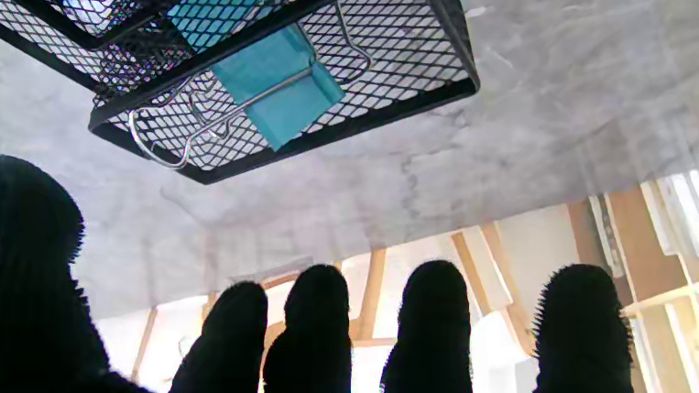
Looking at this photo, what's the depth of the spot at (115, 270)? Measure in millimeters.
Roughly 571 mm

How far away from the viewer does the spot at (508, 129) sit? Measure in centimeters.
Roughly 35.0 cm

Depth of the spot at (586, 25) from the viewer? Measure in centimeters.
Roughly 26.6 cm

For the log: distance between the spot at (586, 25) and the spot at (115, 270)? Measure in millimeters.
Roughly 530 mm

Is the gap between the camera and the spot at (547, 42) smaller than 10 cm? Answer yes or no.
No

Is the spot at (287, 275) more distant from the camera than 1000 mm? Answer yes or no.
No

